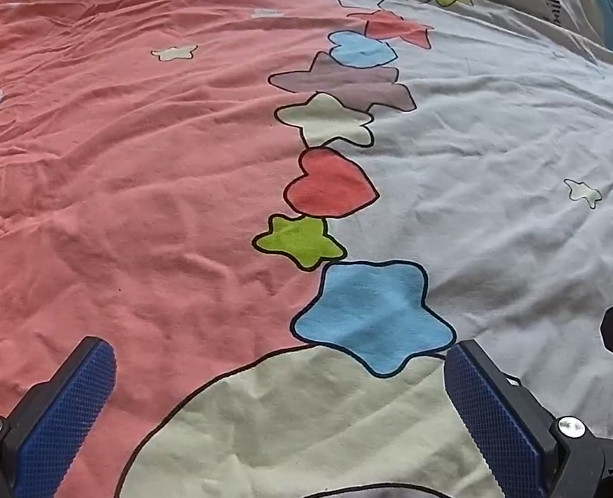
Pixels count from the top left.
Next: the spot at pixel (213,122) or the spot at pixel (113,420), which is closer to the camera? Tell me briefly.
Closer: the spot at pixel (113,420)
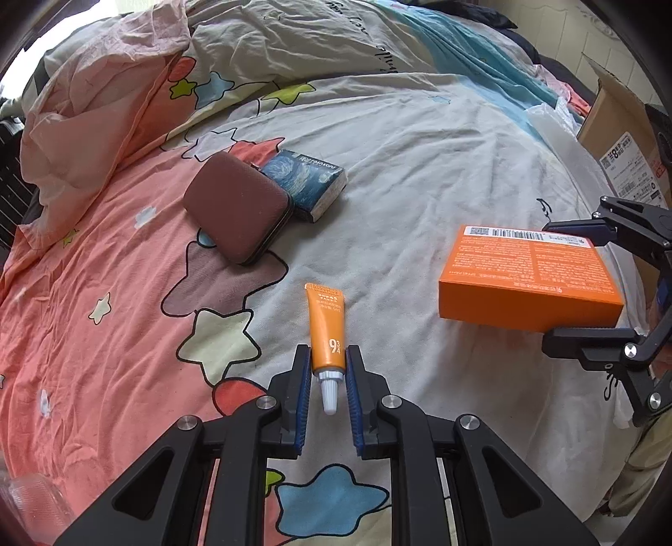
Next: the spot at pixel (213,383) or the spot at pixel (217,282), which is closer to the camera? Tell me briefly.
Closer: the spot at pixel (213,383)
